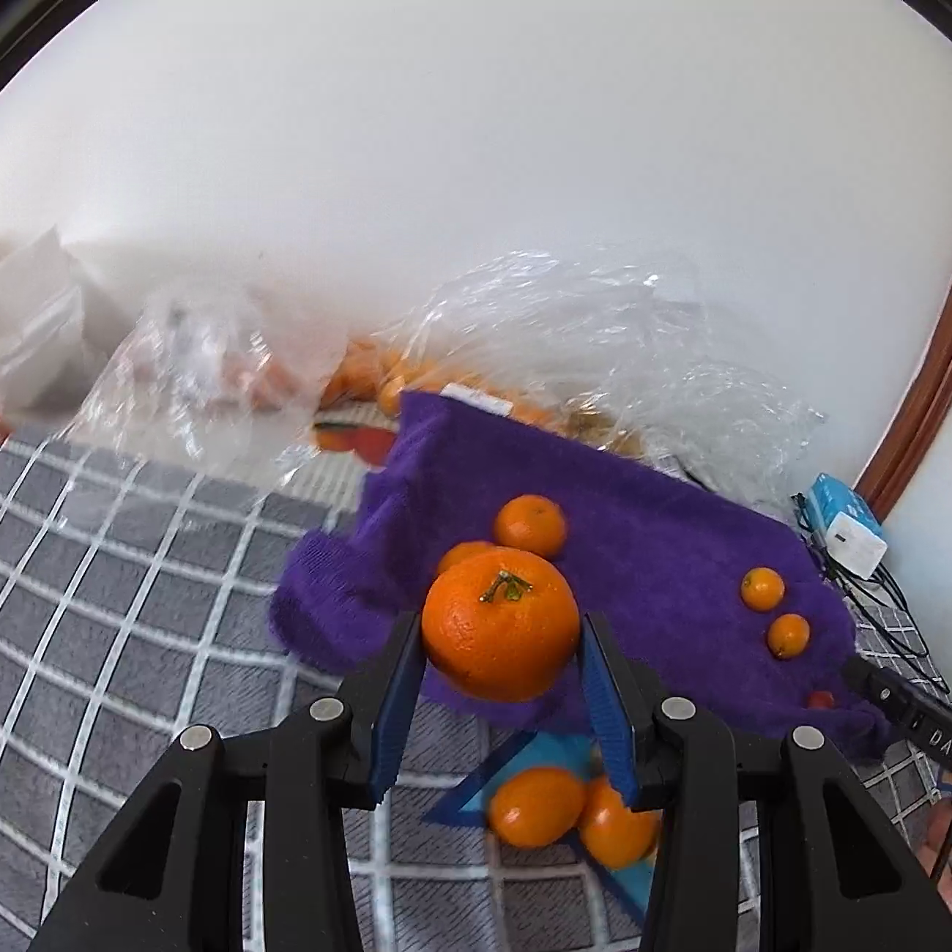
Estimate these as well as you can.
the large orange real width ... 3.9 centimetres.
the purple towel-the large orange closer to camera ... The large orange.
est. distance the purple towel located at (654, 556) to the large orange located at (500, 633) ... 23.6 centimetres.
